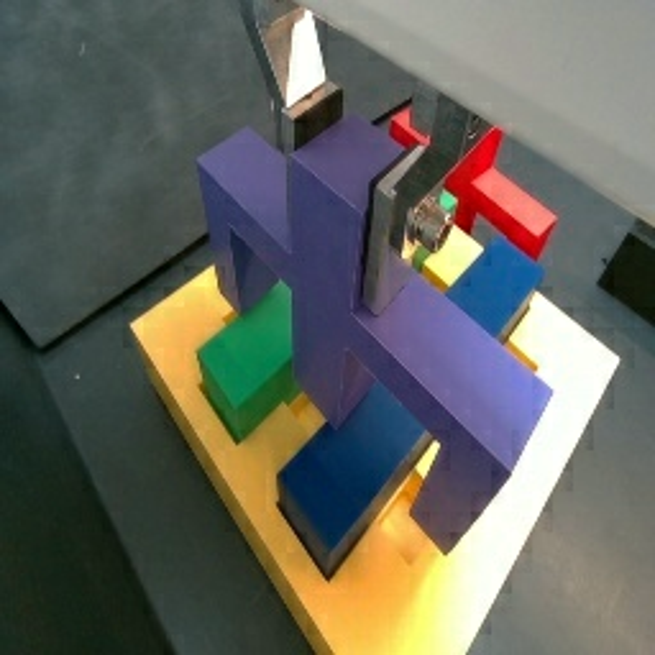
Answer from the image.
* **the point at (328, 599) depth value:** 7.4 inches
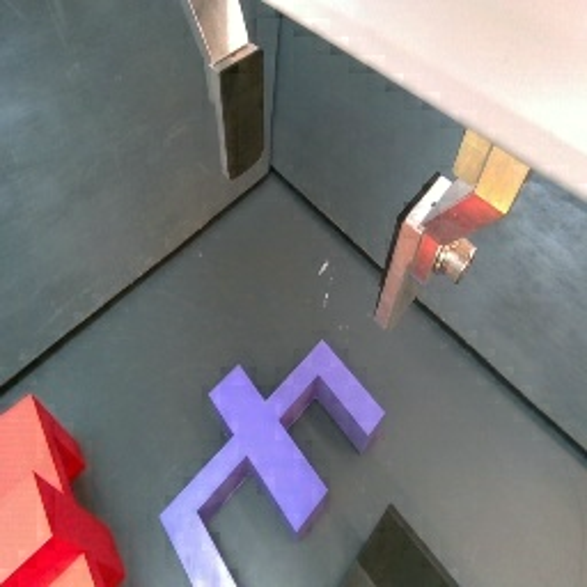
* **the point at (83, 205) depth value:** 13.1 inches
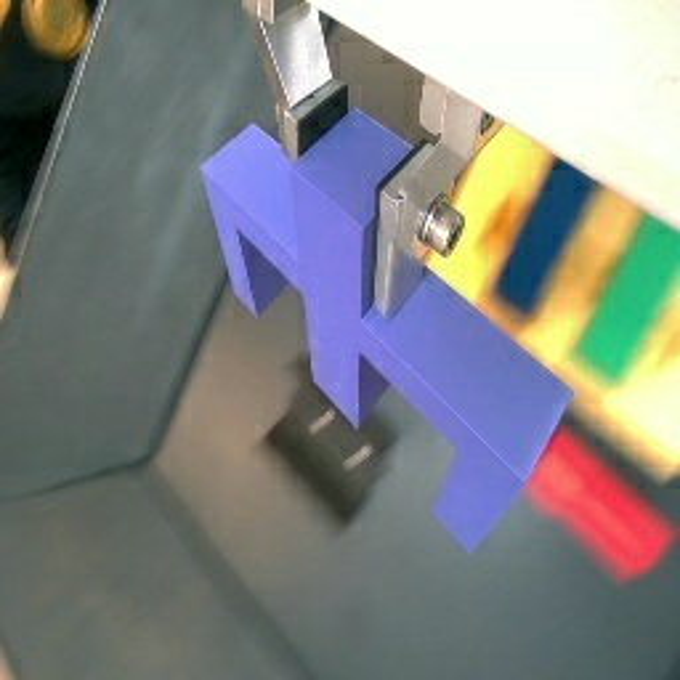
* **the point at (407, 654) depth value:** 16.7 inches
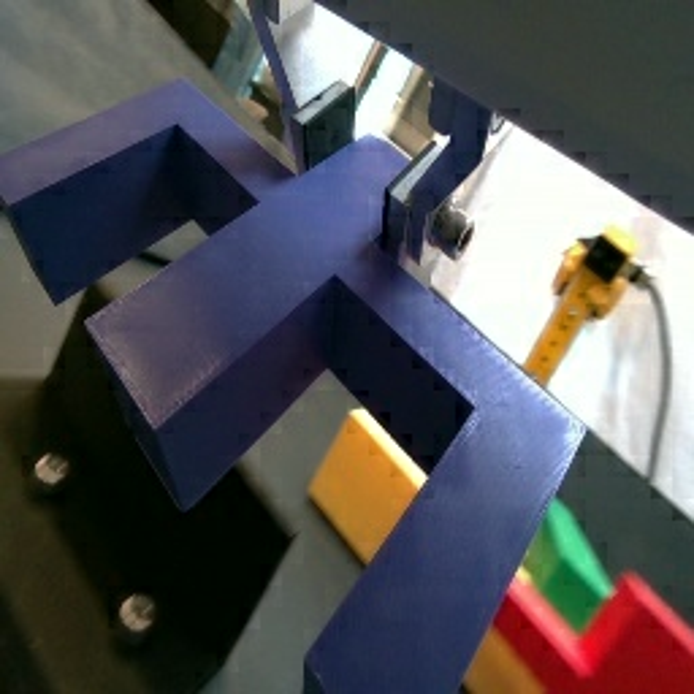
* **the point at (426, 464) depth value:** 4.3 inches
